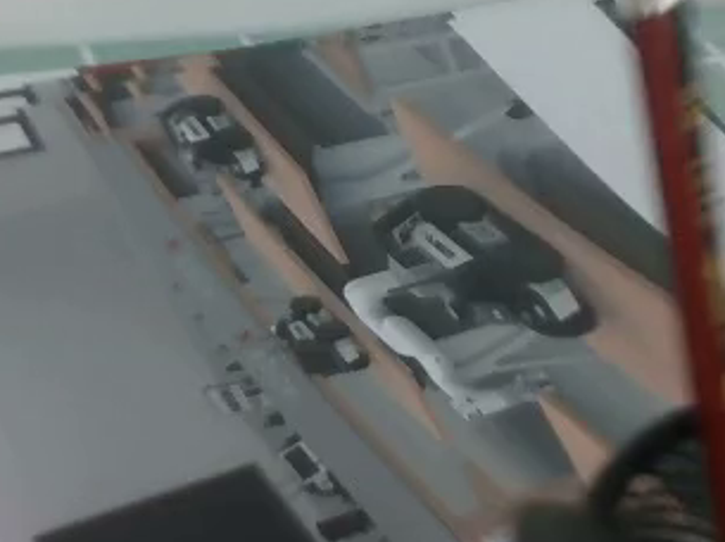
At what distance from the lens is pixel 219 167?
0.44 meters

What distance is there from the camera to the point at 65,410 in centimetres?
35.1

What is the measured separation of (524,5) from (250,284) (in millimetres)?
197

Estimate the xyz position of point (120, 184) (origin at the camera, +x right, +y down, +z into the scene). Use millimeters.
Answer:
(-72, -26, 427)

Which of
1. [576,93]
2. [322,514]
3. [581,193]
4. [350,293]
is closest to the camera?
[322,514]

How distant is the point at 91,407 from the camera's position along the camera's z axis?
0.35 m

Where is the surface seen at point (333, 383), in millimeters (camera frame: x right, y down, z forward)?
(-7, 29, 371)

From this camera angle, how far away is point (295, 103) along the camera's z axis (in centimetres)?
47.4

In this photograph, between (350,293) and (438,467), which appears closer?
(438,467)

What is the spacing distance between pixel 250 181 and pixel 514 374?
10.5 cm

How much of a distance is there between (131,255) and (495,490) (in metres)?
0.12

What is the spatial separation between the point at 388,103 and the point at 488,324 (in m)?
0.11

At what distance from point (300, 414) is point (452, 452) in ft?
0.13

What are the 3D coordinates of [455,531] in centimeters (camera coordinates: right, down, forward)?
(2.2, 6.1, 33.9)

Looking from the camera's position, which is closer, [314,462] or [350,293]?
[314,462]

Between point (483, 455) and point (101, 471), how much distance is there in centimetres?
9.5

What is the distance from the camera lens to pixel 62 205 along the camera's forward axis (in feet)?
1.37

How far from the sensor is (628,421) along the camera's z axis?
37.8 cm

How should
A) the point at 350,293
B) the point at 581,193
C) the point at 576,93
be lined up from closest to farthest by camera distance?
the point at 350,293 < the point at 581,193 < the point at 576,93

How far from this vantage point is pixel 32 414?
0.35m

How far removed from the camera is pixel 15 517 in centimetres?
32.0

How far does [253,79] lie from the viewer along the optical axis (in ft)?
1.58
